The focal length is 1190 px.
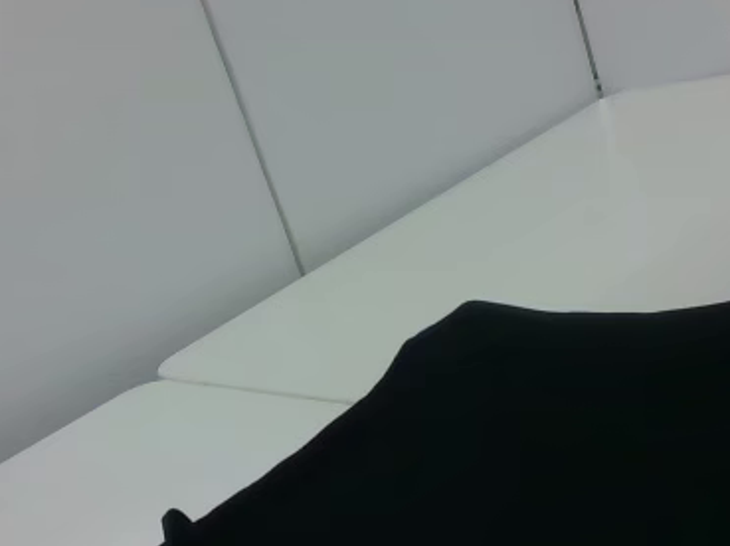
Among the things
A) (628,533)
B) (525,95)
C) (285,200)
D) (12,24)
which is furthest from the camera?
(525,95)

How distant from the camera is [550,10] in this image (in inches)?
44.63

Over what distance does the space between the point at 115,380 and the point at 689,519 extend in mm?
538

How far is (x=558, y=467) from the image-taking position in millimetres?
524

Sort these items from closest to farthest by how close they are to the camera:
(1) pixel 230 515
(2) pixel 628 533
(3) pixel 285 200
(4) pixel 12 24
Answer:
(2) pixel 628 533 → (1) pixel 230 515 → (4) pixel 12 24 → (3) pixel 285 200

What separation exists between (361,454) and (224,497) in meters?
0.08

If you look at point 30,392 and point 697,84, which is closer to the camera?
point 30,392

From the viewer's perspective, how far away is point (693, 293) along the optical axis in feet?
2.20

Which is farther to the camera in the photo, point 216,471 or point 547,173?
point 547,173

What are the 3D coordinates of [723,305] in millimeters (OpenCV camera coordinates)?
(178, 17, 617)

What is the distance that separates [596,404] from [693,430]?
5.6 cm

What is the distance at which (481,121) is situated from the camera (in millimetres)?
1095

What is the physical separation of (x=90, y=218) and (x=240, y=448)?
0.910 feet

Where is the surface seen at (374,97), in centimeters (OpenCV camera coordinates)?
(0.8, -14.9, 102.5)

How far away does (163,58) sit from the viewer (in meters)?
0.91

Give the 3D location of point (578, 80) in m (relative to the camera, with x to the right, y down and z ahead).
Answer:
(0.201, -0.183, 1.160)

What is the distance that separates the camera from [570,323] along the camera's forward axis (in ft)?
2.16

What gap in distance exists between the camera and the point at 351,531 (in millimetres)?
529

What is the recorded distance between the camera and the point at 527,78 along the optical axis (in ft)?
3.68

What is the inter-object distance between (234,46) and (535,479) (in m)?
0.53

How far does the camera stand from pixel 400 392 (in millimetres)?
649

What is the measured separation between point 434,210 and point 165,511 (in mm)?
457

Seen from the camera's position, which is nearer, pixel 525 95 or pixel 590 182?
pixel 590 182
